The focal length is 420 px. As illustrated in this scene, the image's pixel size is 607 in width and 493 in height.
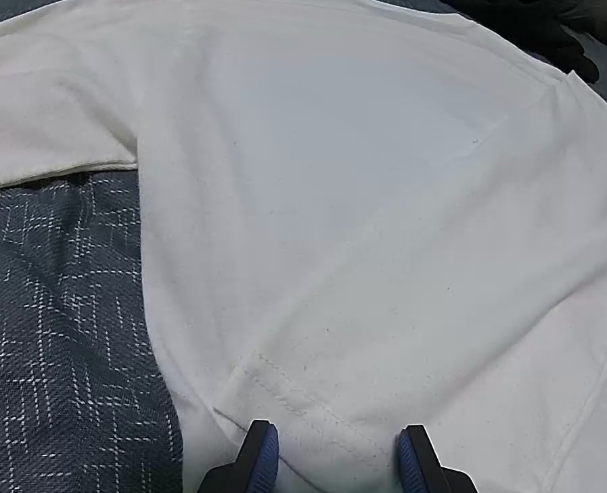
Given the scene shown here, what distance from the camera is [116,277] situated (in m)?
0.125

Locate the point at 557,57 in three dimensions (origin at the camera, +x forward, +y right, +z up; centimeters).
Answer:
(47.7, 34.8, 29.2)

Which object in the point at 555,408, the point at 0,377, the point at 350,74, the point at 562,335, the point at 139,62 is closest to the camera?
the point at 0,377

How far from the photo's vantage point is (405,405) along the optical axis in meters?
0.113

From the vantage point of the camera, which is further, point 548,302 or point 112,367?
point 548,302

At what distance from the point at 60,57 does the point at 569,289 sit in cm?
26.8

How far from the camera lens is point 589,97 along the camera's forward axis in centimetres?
36.9

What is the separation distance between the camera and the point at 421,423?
0.111 metres

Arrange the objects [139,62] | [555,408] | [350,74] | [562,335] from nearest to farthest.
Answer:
[555,408] → [562,335] → [139,62] → [350,74]

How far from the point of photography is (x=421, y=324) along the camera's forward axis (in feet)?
0.425

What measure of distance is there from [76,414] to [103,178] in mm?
87

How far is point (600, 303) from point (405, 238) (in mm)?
107

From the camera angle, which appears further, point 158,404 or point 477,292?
point 477,292

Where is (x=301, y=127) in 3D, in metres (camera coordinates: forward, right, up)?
(0.178, -0.001, 0.052)

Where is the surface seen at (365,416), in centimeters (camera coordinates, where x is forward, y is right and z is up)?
(10.9, 1.7, -4.7)

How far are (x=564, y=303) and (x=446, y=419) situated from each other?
3.34 inches

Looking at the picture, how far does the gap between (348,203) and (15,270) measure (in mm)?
118

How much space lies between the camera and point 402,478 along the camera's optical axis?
0.097m

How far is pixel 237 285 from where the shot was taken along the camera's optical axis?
0.123m

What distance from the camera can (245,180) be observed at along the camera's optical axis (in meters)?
0.149

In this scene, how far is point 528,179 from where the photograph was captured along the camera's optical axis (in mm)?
206

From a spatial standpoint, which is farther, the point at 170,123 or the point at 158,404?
the point at 170,123
